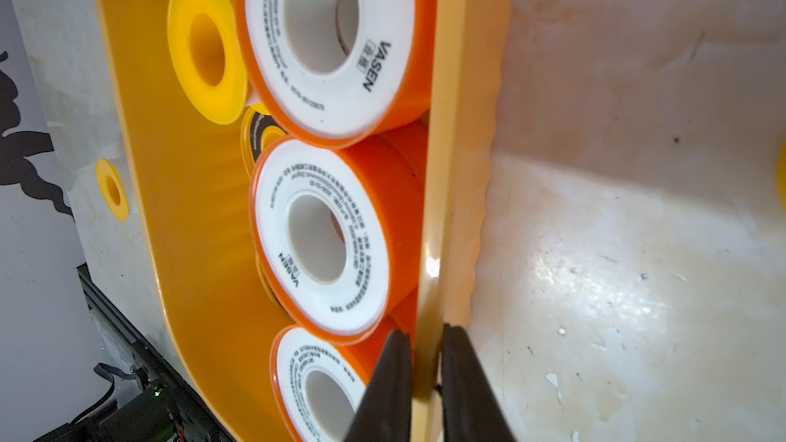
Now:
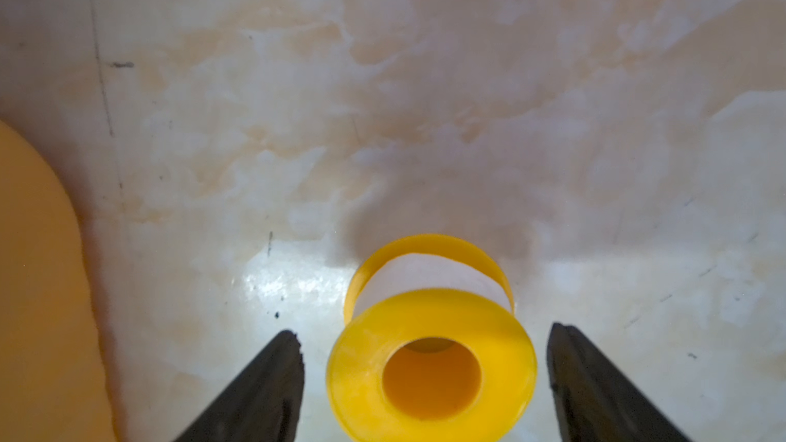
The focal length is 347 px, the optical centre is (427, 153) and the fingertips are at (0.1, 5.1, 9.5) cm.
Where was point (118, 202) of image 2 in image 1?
[536, 1]
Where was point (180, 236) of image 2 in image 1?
[588, 36]
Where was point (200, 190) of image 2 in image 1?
out of view
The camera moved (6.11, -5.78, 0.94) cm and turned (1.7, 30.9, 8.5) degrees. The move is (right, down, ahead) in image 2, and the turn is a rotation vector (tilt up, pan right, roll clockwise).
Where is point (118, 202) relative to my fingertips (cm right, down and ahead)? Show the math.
Same point in image 1: (536, 1)
Lens distortion: small
Corrected for the turn = (536, 1) rotated by (-1.7, -30.9, -8.5) degrees = (322, 14)
Shift in x = 322 − 118 = 204 px
Pixels from centre = 322 − 427 = -105 px
Depth = (focal length × move right − pixels from centre × move ahead) ÷ shift = (347 × 6.11 − (-105) × 0.94) ÷ 204 = (2120.17 − (-98.7)) ÷ 204 = 2218.87 ÷ 204 = 10.9 cm
Right of the camera = (x − centre x) × depth ÷ focal length = (118 − 427) × 10.9 ÷ 347 = -9.7 cm
Down from the camera = (y − centre y) × depth ÷ focal length = (202 − 153) × 10.9 ÷ 347 = 1.5 cm
Offset = (right, down, depth) − fingertips = (-9.7, 1.5, 10.9) − (0.1, 5.1, 9.5) = (-9.8, -3.6, 1.4) cm
Between the fingers? no
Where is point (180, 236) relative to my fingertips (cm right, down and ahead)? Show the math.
Same point in image 1: (588, 36)
Lens distortion: small
Corrected for the turn = (588, 36) rotated by (-1.7, -30.9, -8.5) degrees = (374, 49)
Shift in x = 374 − 180 = 194 px
Pixels from centre = 374 − 427 = -53 px
Depth = (focal length × move right − pixels from centre × move ahead) ÷ shift = (347 × 6.11 − (-53) × 0.94) ÷ 194 = (2120.17 − (-49.82)) ÷ 194 = 2169.99 ÷ 194 = 11.2 cm
Right of the camera ≈ -8.0 cm
Down from the camera ≈ 2.5 cm
Offset = (right, down, depth) − fingertips = (-8.0, 2.5, 11.2) − (0.1, 5.1, 9.5) = (-8.1, -2.6, 1.7) cm
Between the fingers? no
